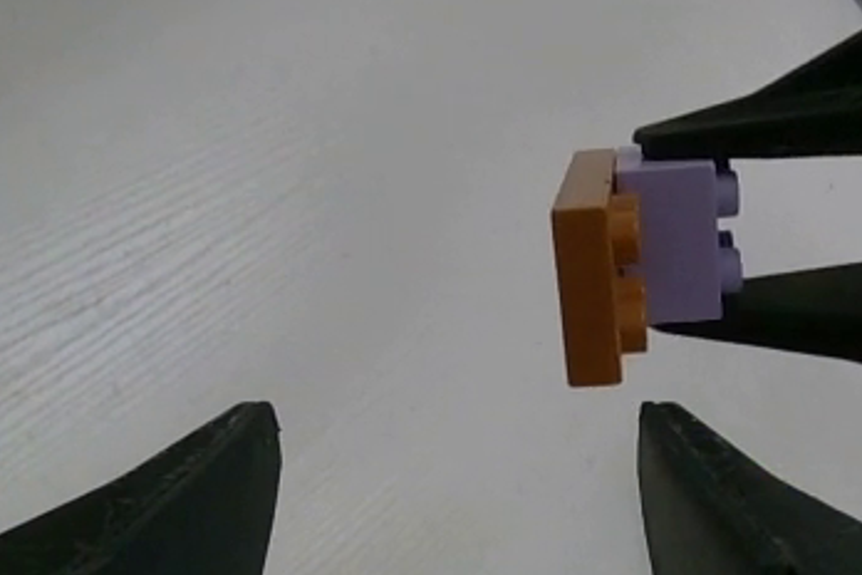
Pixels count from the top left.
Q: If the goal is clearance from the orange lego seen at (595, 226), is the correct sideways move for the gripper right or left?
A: left
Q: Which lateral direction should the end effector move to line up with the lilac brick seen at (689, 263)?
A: right
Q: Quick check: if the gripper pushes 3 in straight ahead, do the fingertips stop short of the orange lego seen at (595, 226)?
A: no
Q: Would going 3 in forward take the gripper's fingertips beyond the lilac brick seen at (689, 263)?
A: yes
